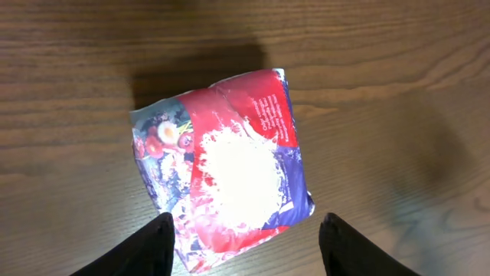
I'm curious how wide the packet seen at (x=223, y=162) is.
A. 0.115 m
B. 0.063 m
A.
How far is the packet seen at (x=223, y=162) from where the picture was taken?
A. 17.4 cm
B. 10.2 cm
A.
